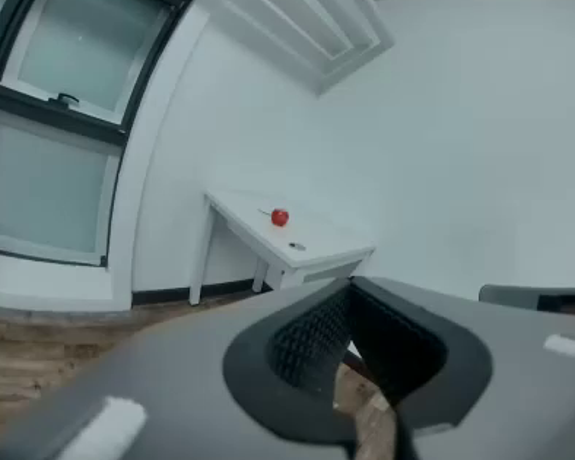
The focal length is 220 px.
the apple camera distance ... 100 cm
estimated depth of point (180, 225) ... 123 cm
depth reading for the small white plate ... small white plate not visible
